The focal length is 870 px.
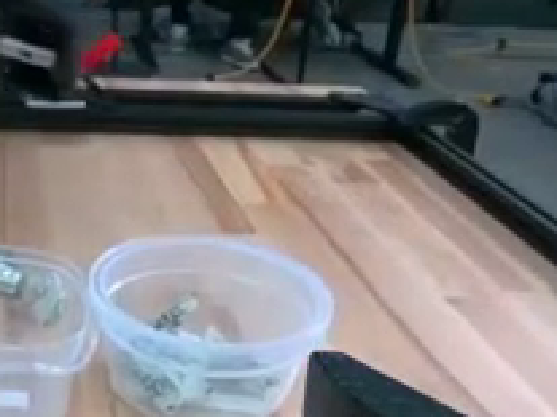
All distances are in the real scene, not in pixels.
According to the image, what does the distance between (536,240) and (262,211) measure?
0.176 meters

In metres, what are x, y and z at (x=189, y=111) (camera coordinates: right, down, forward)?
(-0.078, -0.083, 0.762)

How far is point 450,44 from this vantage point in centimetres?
457.4

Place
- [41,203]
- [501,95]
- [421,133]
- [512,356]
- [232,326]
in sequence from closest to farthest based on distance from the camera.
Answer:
[232,326] < [512,356] < [41,203] < [421,133] < [501,95]

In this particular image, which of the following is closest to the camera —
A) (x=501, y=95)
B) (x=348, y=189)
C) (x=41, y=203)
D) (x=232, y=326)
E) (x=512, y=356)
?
(x=232, y=326)

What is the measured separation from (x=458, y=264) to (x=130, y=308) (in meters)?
0.245

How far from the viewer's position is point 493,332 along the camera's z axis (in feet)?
1.637

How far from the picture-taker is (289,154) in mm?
735

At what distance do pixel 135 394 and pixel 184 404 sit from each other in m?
0.022

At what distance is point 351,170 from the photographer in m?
0.719

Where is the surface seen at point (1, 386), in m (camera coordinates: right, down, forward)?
(-0.109, 0.071, 0.334)

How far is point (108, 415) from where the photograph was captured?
36.6 cm

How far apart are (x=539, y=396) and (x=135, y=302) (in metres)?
0.195

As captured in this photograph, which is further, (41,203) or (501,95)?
(501,95)

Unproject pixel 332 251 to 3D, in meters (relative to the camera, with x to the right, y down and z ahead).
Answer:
(0.031, 0.027, 0.569)

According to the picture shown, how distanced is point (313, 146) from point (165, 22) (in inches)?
126.90

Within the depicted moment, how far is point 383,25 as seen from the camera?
13.075 feet

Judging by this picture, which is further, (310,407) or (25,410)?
(25,410)

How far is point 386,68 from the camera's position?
3.933 metres

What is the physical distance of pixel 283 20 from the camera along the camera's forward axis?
3.742 meters

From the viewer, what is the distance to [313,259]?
556 millimetres

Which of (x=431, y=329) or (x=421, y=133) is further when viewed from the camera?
(x=421, y=133)

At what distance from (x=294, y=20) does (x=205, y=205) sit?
10.904ft
